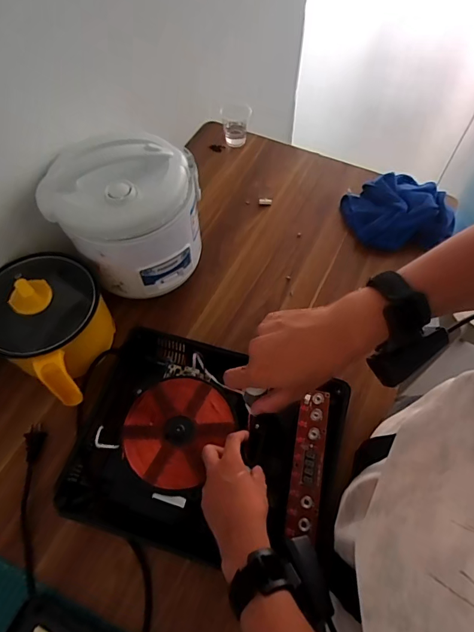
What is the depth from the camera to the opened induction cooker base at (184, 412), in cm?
55.3
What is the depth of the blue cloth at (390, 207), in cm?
76.5
